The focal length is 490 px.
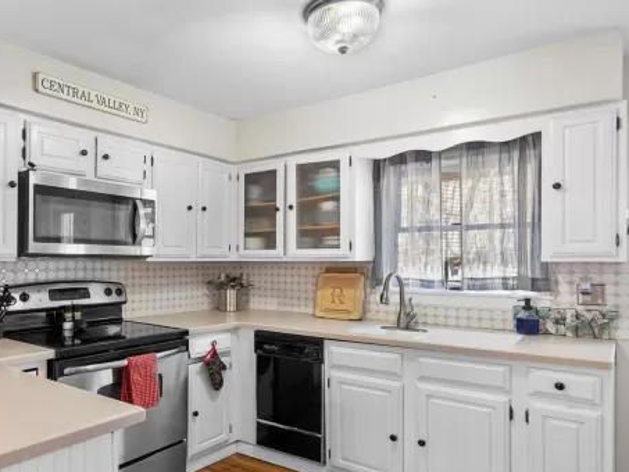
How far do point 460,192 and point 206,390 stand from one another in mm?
2005

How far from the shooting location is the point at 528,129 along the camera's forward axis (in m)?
2.81

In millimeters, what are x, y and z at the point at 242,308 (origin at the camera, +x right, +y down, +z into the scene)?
(-609, 603, 3951)

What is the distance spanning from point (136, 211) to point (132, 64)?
83 cm

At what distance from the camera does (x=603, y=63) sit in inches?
103

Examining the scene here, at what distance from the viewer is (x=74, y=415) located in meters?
1.16

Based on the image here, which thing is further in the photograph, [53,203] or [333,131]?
[333,131]

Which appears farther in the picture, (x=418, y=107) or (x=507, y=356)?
(x=418, y=107)

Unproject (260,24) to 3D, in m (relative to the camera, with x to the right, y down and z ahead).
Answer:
(-0.26, -0.97, 2.28)

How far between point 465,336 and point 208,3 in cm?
211

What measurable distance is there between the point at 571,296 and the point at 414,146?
3.96 feet

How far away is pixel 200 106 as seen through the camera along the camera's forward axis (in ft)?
11.1

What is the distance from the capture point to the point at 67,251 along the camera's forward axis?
7.88 feet

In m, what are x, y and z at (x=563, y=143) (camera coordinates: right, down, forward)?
(1.23, -0.46, 2.71)

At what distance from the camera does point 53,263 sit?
9.08 ft

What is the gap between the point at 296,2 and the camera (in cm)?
211

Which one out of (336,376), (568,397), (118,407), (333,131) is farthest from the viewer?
(333,131)

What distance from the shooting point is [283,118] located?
11.8 feet

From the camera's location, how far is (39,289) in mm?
2519

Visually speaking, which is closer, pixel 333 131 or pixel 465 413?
pixel 465 413

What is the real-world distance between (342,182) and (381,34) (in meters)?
1.08

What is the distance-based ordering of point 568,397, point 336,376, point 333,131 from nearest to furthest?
point 568,397 → point 336,376 → point 333,131

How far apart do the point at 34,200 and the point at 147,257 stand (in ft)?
2.59
